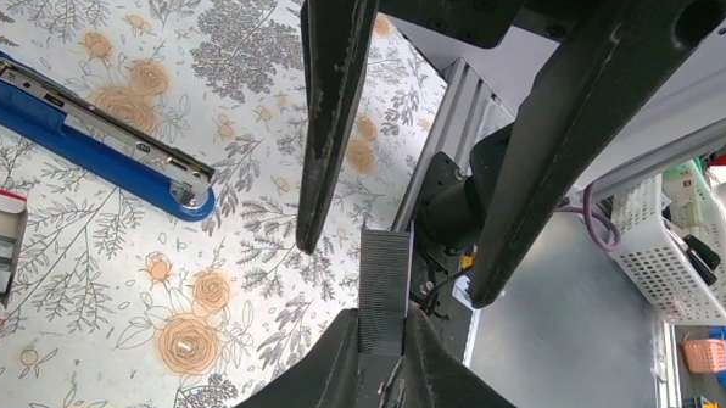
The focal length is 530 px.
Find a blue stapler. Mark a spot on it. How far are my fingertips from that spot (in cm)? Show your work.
Where the fingertips would meet: pixel (382, 314), depth: about 14.9 cm
Blue stapler: pixel (20, 99), depth: about 30.4 cm
Ahead = object depth - fingertip depth = 30.4 - 14.9 = 15.5 cm
Right of the fingertips: about -21.5 cm
Down from the fingertips: about -10.6 cm
Total distance = sqrt(ahead^2 + right^2 + down^2) = sqrt(15.5^2 + (-21.5)^2 + (-10.6)^2) = 28.5 cm
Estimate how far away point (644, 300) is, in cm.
87.5
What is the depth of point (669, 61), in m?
0.105
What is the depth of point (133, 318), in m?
0.325
